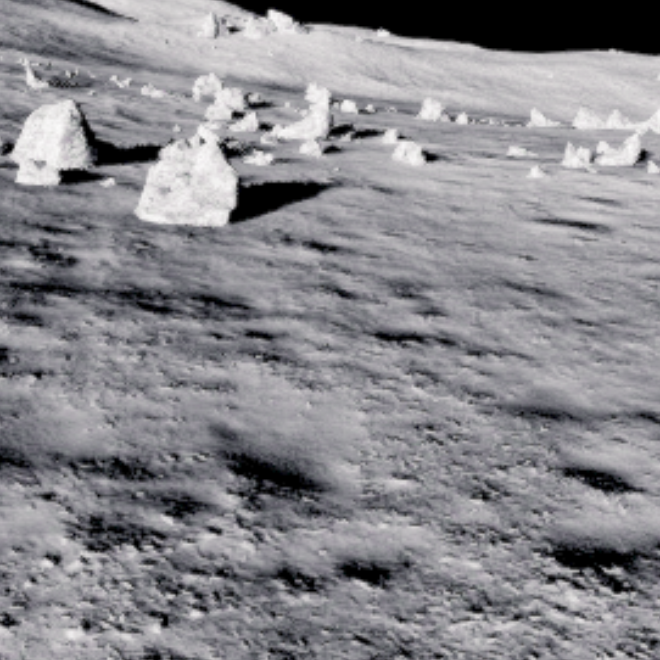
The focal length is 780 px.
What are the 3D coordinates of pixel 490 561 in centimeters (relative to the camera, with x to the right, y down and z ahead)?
(97, 138, 447)

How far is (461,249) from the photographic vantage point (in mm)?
12353

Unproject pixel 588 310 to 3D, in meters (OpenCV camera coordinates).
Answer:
(3.28, -0.25, 9.45)

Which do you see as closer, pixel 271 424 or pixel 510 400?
pixel 271 424

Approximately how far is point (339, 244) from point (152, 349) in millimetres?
5124

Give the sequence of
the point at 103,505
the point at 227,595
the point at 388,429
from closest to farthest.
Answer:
the point at 227,595
the point at 103,505
the point at 388,429

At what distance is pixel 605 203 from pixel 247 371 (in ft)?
40.6

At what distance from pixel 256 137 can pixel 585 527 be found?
23.0m

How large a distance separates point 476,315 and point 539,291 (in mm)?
1607

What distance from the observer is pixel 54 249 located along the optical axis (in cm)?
1113

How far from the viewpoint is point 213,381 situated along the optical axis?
705cm

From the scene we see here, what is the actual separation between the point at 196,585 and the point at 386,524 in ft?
3.92

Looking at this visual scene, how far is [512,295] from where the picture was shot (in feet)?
32.7

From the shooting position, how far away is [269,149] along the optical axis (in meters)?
23.4

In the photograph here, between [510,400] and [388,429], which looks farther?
[510,400]

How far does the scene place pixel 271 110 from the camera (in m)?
37.0

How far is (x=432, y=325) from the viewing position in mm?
8716

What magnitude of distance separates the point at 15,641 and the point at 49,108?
15.9 meters

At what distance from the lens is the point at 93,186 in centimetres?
1591

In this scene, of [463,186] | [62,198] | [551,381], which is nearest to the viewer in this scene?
[551,381]

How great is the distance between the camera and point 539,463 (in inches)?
222

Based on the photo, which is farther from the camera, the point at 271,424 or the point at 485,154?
the point at 485,154

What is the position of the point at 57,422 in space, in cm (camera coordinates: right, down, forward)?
(-191, 70, 620)
